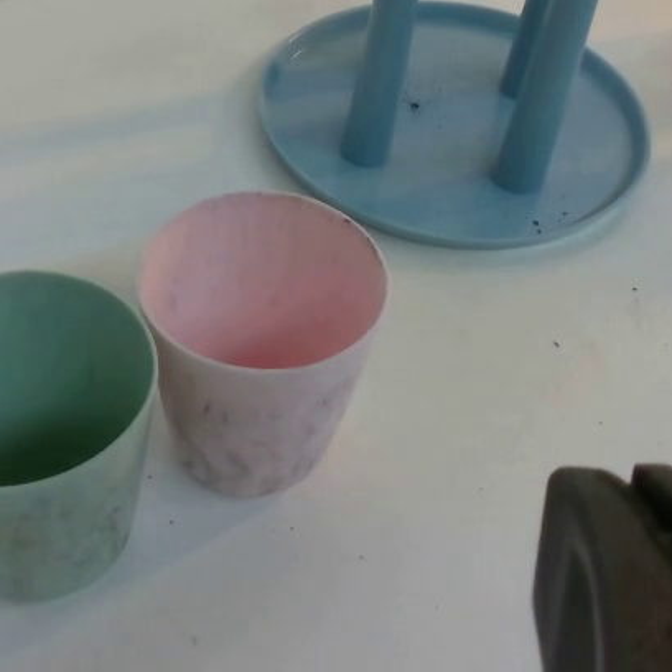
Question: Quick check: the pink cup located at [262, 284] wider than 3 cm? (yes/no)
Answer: yes

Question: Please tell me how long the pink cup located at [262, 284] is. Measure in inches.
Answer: approximately 4.0 in

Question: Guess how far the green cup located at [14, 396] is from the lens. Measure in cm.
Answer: approximately 32.6 cm

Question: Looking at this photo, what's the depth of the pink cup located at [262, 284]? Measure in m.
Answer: approximately 0.344 m

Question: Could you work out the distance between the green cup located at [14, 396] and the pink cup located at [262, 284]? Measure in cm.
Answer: approximately 9.2 cm

